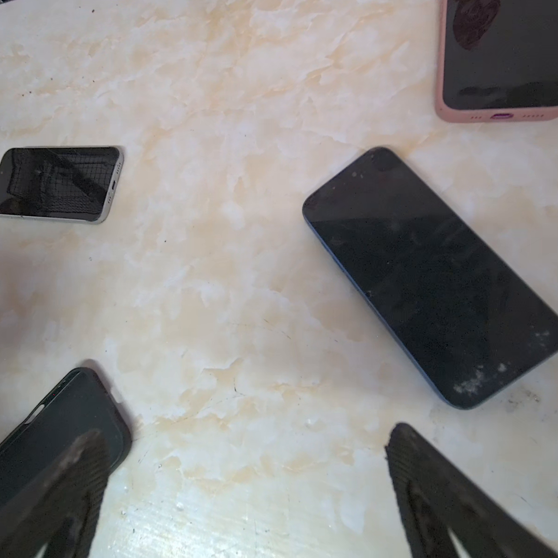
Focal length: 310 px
From where this photo was taken, how far away is the dark phone located at (436, 280) (centimetres)?
17.9
teleop check: sideways distance from claw to the silver-edged phone located at (55, 184) (centimetres)?
left 17.7
What direction, left or right, puts the gripper in line with the pink case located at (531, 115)?
right
how much further forward from the gripper tips to the pink case
[centimetres]
14.9
lateral offset of the dark phone located at (436, 280) from the gripper fingers (centimetres)?
right 11.2
